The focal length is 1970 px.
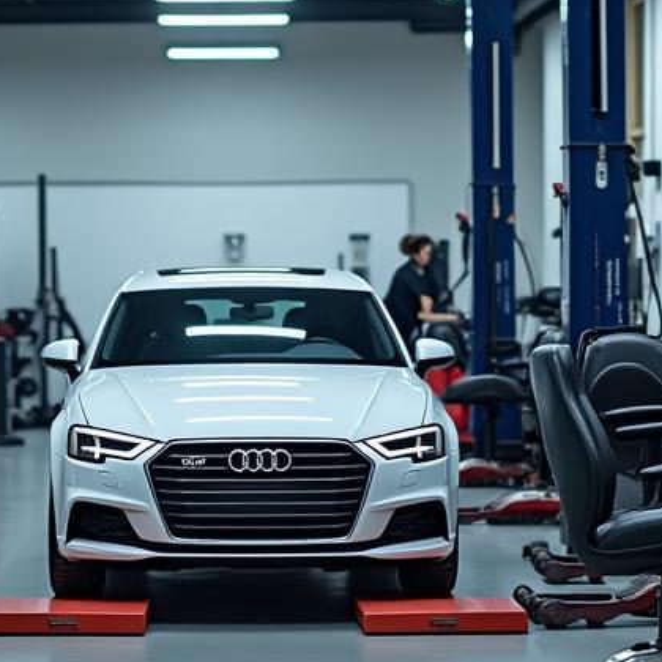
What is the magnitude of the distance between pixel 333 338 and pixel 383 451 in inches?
46.8

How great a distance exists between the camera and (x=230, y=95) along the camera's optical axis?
19.9 meters

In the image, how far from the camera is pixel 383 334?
8104mm

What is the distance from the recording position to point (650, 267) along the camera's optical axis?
9.16 m

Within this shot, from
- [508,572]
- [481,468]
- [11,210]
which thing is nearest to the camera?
[508,572]

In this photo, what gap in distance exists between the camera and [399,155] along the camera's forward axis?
1993cm

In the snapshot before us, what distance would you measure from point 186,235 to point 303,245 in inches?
46.3

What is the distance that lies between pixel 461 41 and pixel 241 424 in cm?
1349

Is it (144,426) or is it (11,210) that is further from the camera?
(11,210)

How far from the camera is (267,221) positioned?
1977cm

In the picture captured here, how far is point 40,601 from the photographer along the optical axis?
23.9 ft

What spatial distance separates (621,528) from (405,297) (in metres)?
9.79

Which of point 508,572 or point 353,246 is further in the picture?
point 353,246

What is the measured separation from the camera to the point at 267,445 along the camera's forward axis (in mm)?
6880

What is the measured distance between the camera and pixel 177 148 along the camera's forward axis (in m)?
19.9

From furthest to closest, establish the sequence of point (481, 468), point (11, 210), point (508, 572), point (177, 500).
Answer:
point (11, 210)
point (481, 468)
point (508, 572)
point (177, 500)

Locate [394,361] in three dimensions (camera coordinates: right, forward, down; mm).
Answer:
(255, 7942, 122)

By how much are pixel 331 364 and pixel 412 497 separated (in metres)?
0.98

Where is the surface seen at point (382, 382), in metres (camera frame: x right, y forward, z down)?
(0.19, 7.50, 0.19)

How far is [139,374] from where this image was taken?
7.59 m

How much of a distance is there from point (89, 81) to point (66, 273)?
198 centimetres

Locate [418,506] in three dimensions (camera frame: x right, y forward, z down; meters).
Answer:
(0.31, 7.05, 0.62)

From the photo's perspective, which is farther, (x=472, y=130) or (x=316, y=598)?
(x=472, y=130)
